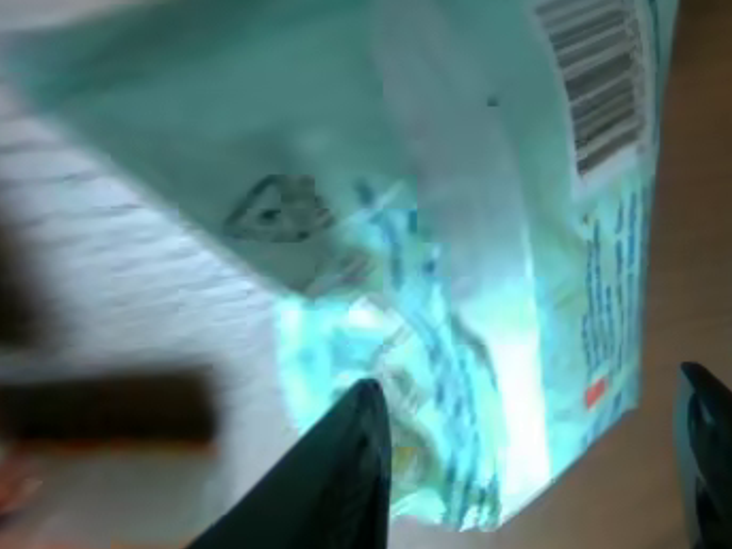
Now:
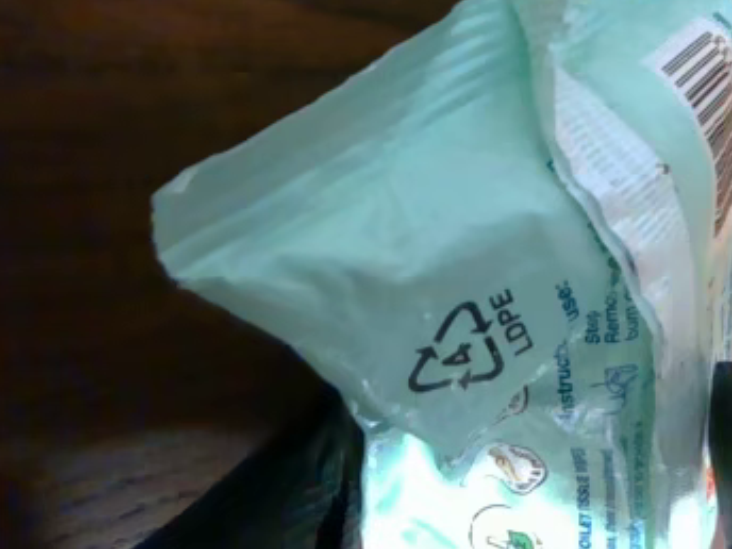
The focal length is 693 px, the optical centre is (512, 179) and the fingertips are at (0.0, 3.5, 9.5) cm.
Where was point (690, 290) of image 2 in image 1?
[519, 219]
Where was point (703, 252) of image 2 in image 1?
[554, 187]
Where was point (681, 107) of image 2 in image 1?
[540, 47]
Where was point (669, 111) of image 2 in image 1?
[521, 49]
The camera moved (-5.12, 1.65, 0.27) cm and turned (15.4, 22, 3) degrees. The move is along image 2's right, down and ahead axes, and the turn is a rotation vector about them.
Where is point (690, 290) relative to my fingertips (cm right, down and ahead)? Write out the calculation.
Same point in image 1: (519, 219)
Lens distortion: small
Corrected for the turn = (519, 219) rotated by (-15.4, -22, -3) degrees = (239, 434)
Shift in x = 239 - 690 = -451 px
Pixels from centre = 239 - 512 = -273 px
Depth = (focal length · move right - pixels from centre · move ahead) / shift = (693 · (-5.12) - (-273) · 0.27) / (-451) = (-3548.16 - (-73.71)) / (-451) = -3474.45 / (-451) = 7.7 cm
Right of the camera = (x - centre x) · depth / focal length = (690 - 512) · 7.7 / 693 = 2.0 cm
Down from the camera = (y - centre y) · depth / focal length = (290 - 179) · 7.7 / 693 = 1.2 cm
From the fingertips = (right, down, depth) - fingertips = (2.0, 1.2, 7.7) - (0.0, 3.5, 9.5) = (2.0, -2.3, -1.8) cm
Between the fingers? no
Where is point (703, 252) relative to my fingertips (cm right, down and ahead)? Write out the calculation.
Same point in image 1: (554, 187)
Lens distortion: small
Corrected for the turn = (554, 187) rotated by (-15.4, -22, -3) degrees = (280, 392)
Shift in x = 280 - 703 = -423 px
Pixels from centre = 280 - 512 = -232 px
Depth = (focal length · move right - pixels from centre · move ahead) / shift = (693 · (-5.12) - (-232) · 0.27) / (-423) = (-3548.16 - (-62.64)) / (-423) = -3485.52 / (-423) = 8.2 cm
Right of the camera = (x - centre x) · depth / focal length = (703 - 512) · 8.2 / 693 = 2.3 cm
Down from the camera = (y - centre y) · depth / focal length = (252 - 179) · 8.2 / 693 = 0.9 cm
From the fingertips = (right, down, depth) - fingertips = (2.3, 0.9, 8.2) - (0.0, 3.5, 9.5) = (2.3, -2.6, -1.3) cm
Between the fingers? no
